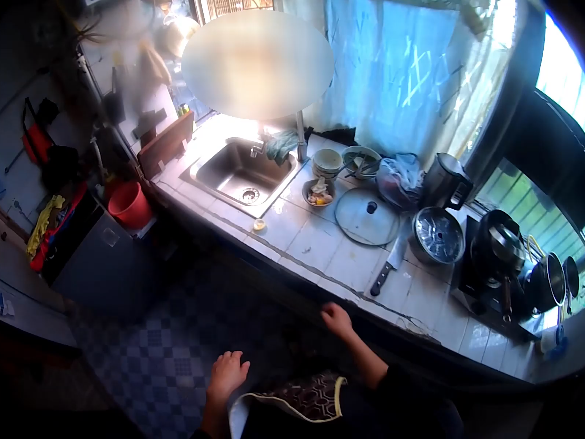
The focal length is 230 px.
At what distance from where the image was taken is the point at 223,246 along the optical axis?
4.329 feet

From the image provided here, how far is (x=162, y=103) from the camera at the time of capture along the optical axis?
84.5cm

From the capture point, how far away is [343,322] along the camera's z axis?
54.6 centimetres

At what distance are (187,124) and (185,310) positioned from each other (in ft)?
3.794

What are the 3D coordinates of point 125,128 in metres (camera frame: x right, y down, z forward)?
(-0.739, -0.419, 0.745)

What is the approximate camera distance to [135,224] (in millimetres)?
962

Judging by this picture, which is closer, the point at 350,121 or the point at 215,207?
the point at 215,207

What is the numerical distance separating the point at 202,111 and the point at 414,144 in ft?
4.080

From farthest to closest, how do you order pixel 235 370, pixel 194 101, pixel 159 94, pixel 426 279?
1. pixel 194 101
2. pixel 159 94
3. pixel 426 279
4. pixel 235 370

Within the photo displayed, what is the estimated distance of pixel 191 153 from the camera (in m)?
1.098

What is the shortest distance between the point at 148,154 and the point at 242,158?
55.0 cm

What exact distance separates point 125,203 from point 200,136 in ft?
1.900

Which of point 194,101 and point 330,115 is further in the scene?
point 194,101

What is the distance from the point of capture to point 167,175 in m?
1.010

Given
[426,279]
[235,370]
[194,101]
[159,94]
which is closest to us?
[235,370]

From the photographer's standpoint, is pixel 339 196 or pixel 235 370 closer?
pixel 235 370

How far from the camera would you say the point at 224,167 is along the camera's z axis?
1172 millimetres

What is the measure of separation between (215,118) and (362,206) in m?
1.017

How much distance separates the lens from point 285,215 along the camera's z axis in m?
0.854

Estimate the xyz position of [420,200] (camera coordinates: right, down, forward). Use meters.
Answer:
(0.504, -0.078, 0.785)

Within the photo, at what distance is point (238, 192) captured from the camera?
119.8cm

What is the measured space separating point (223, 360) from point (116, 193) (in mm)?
1033

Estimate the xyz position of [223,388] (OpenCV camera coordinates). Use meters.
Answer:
(-0.132, 0.342, 0.346)
